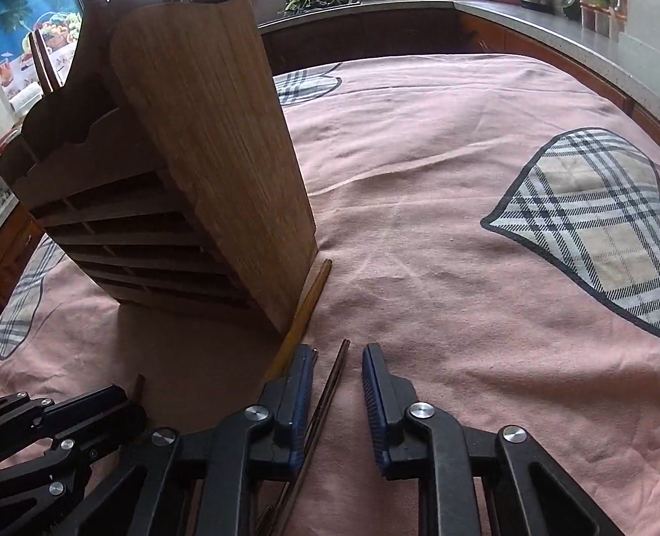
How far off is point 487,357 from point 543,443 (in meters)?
0.045

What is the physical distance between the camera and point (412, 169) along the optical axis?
19.5 cm

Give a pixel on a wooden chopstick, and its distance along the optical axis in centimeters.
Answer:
(308, 302), 14.5 centimeters

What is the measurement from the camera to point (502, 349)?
111mm

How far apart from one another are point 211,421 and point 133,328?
0.089 metres

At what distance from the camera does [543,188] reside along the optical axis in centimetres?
16.0

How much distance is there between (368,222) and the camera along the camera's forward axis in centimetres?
17.3

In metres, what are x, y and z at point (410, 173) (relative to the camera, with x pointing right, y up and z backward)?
(0.053, 0.063, -0.193)

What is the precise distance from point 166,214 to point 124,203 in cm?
1.7

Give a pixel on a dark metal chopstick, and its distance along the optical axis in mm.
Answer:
[335, 371], 123 mm

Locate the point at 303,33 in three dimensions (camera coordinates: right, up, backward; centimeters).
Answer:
(-10.5, 88.3, -91.9)

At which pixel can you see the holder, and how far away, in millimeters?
(207, 150), 79 millimeters

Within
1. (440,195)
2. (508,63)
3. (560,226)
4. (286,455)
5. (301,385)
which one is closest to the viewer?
(286,455)

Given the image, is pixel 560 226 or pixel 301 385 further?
pixel 560 226

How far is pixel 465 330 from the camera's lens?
121mm

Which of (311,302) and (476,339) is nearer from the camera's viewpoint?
(476,339)

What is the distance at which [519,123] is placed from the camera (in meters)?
0.209

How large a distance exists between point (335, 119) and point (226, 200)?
8.38 inches

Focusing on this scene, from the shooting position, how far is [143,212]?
0.280ft

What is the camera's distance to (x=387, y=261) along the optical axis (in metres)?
0.154
